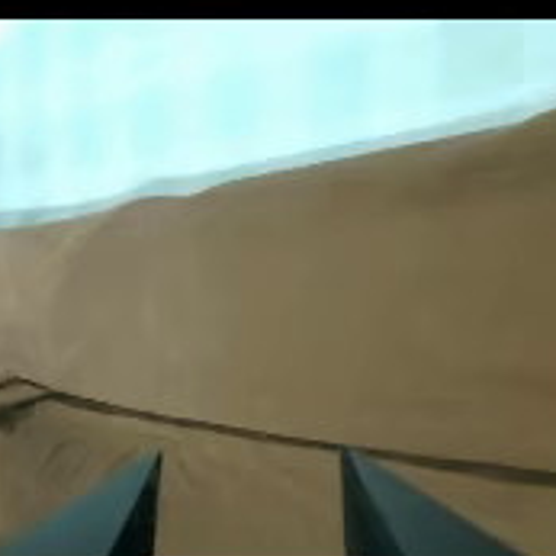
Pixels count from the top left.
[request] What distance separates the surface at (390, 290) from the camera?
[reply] 32.4 centimetres
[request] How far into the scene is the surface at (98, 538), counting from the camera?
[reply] 13.4 centimetres
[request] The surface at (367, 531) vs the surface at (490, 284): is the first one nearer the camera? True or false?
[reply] true
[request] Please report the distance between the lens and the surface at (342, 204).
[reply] 34.5 centimetres
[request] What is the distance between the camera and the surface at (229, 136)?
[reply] 43.3 centimetres
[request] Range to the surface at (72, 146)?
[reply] 55.1 centimetres
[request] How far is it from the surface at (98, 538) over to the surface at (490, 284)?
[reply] 20.5 centimetres
